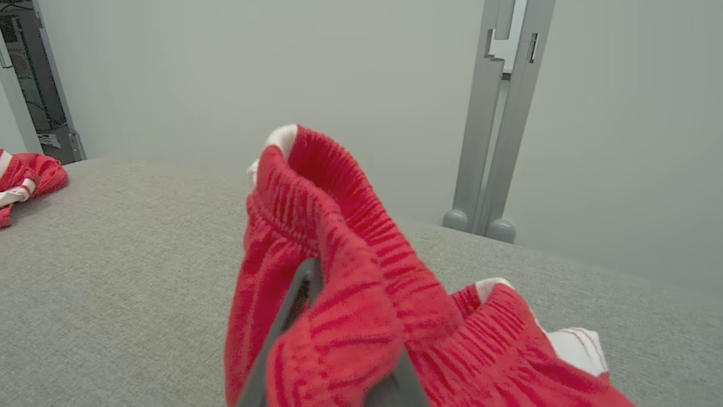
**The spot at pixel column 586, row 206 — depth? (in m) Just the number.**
0.623

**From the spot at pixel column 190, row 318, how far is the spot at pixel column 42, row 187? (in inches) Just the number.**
11.1

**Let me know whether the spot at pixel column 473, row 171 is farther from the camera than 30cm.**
yes

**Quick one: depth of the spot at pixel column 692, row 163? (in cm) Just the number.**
55.0

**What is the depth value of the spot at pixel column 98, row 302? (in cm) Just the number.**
27.8

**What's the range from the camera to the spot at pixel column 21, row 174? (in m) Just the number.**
0.389

